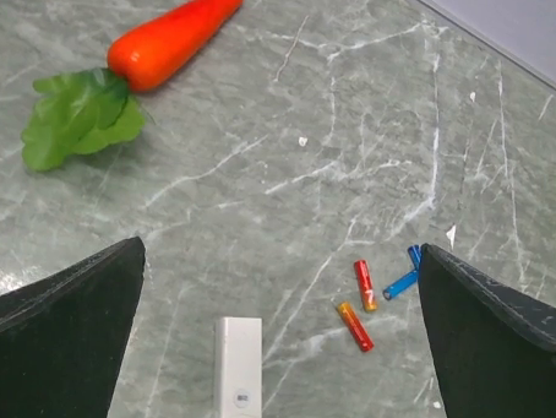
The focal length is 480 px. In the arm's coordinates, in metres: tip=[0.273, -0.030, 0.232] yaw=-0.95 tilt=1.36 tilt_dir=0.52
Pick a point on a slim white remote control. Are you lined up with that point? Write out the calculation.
Slim white remote control: at (240, 343)
Spot straight below the gripper: (157, 349)
Error right in the picture ≈ 0.054 m
Error up in the picture ≈ 0.005 m
Picture right, in the arm's axes = (cos(yaw), sin(yaw)) = (cos(-0.95), sin(-0.95)) = (0.582, -0.813)
Picture up, in the arm's axes = (-sin(yaw), cos(yaw)) = (0.813, 0.582)
Move = error right × picture right + error up × picture up = 0.054 × (0.582, -0.813) + 0.005 × (0.813, 0.582) = (0.035, -0.041) m
New position = tip + move = (0.273, -0.030) + (0.035, -0.041) = (0.308, -0.071) m
Length of the move = √(0.035² + (-0.041)²) = 0.054 m
Lined up (within 0.02 m)? 0.054 ≥ 0.02, so no
